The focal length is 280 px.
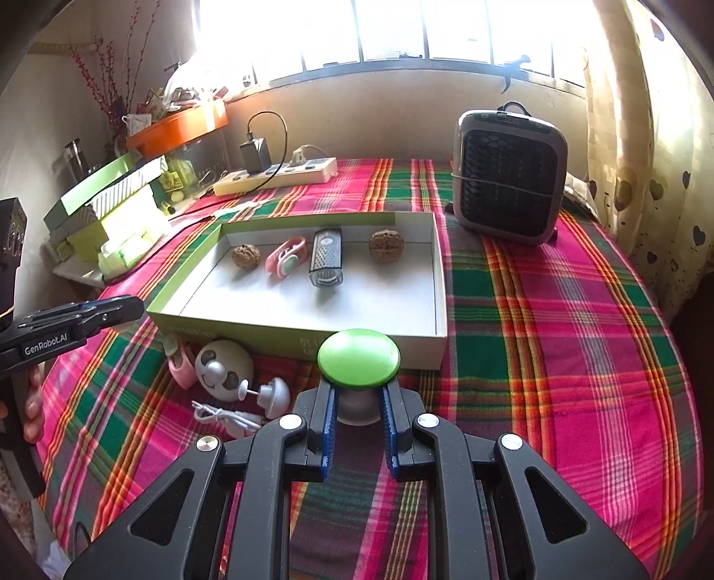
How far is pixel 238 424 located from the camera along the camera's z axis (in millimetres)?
141

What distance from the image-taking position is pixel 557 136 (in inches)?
6.36

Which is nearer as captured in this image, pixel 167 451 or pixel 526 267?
pixel 167 451

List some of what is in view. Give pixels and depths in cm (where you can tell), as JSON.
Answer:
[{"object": "white cable", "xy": [223, 416]}, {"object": "pink clip", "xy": [286, 258], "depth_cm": 24.6}, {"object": "heater", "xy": [508, 178], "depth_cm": 20.8}, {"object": "white panda-face gadget", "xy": [223, 368], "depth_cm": 16.2}, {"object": "shallow white box", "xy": [439, 285]}]

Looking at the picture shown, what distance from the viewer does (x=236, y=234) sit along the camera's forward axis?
0.974 feet

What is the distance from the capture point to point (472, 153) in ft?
0.710

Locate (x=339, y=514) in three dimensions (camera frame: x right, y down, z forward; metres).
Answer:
(-0.008, 0.112, 0.111)

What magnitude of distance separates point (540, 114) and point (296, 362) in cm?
63.2

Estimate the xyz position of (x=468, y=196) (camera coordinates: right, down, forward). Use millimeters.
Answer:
(114, -103, 245)

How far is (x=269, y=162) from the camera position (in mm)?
477

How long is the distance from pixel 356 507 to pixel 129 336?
28.0 cm

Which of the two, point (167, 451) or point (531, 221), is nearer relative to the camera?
point (167, 451)

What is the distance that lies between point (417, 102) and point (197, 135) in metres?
0.488

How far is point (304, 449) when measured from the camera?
0.231ft

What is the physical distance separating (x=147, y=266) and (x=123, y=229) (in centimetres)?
9.5

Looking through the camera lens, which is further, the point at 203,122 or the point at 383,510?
the point at 203,122

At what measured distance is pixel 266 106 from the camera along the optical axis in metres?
0.526

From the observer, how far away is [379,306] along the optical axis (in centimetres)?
21.3
